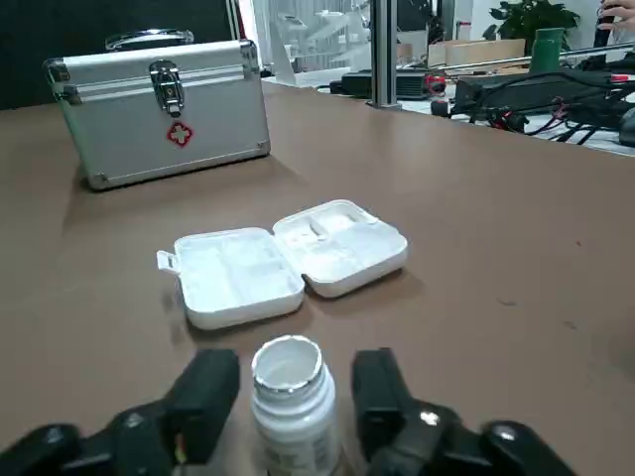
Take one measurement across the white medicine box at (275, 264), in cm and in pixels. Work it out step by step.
True size ≈ 15.4 cm
Opposite edges: (180, 288), (400, 235)
Size in pixels = √((400 − 180)² + (288 − 235)²) = 226 px
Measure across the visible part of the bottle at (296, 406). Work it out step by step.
True size ≈ 3.0 cm
Opposite edges: (252, 410), (334, 403)
Size in pixels = √((334 − 252)² + (410 − 403)²) = 82 px
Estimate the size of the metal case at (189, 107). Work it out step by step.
True size ≈ 24.2 cm
Opposite edges: (68, 125), (262, 97)
Size in pixels = √((262 − 68)² + (125 − 97)²) = 196 px
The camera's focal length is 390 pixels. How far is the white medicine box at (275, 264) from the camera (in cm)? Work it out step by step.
Depth = focal length × true size ÷ size in pixels = 390 × 15.4 ÷ 226 = 26.6 cm
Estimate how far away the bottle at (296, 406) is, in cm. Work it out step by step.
Depth = focal length × true size ÷ size in pixels = 390 × 3.0 ÷ 82 = 14.3 cm
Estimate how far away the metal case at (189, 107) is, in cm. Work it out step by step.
Depth = focal length × true size ÷ size in pixels = 390 × 24.2 ÷ 196 = 48.2 cm
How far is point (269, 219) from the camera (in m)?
0.38
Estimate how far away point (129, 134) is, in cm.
48.1
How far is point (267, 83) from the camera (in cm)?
144.9
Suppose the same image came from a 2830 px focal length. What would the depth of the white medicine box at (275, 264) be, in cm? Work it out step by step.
Depth = focal length × true size ÷ size in pixels = 2830 × 15.4 ÷ 226 = 192.8 cm
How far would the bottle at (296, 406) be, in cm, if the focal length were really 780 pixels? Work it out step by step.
Depth = focal length × true size ÷ size in pixels = 780 × 3.0 ÷ 82 = 28.5 cm
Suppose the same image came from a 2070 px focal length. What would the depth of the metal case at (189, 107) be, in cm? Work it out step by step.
Depth = focal length × true size ÷ size in pixels = 2070 × 24.2 ÷ 196 = 255.6 cm
